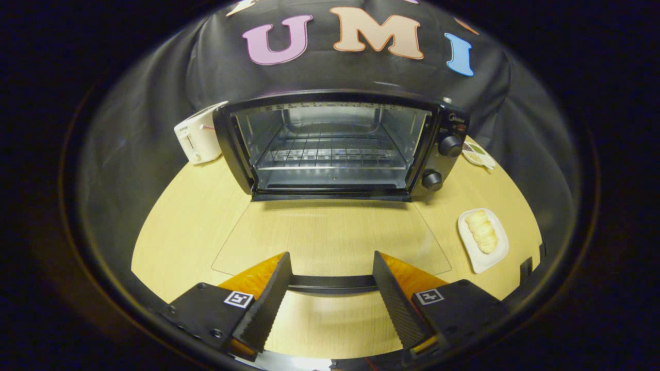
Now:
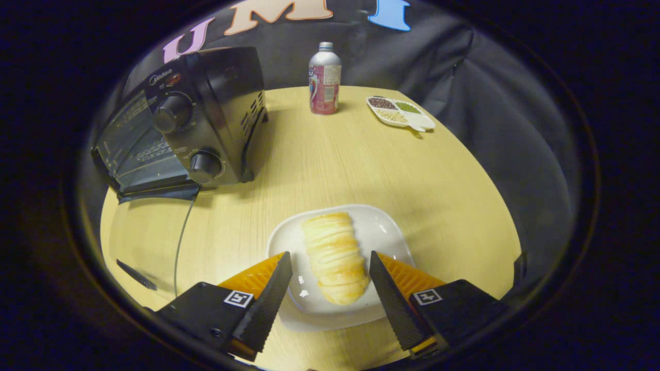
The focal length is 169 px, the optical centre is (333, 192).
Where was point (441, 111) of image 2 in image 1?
[488, 146]
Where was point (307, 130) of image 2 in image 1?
hidden
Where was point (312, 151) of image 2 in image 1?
[450, 179]
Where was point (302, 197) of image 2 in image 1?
[460, 205]
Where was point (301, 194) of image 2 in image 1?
[458, 203]
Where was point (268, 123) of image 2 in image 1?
hidden
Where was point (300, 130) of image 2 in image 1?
hidden
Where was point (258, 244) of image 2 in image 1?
[451, 229]
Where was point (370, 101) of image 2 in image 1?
hidden
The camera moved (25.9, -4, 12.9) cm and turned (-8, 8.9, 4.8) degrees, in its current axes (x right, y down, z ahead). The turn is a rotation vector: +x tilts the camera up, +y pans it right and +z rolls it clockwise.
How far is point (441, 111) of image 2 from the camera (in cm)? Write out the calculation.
Match in image 1: (488, 146)
Lens distortion: too large to triangulate
Estimated depth ≈ 60.2 cm
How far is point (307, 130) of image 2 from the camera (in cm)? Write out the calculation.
Match in image 1: hidden, so can't triangulate
Estimated depth ≈ 28.1 cm
